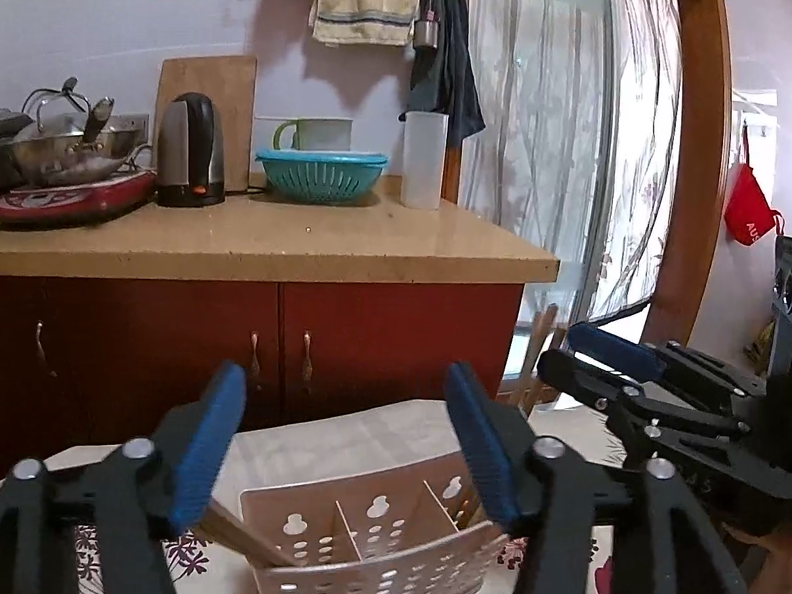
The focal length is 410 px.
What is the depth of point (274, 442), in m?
0.456
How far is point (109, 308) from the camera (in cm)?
50.4
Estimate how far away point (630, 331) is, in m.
1.672
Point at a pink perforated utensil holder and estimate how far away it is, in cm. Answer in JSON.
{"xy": [377, 545], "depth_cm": 25.4}
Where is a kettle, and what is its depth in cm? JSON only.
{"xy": [191, 133], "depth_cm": 69.9}
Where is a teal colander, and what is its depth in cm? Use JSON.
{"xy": [308, 177], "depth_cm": 78.6}
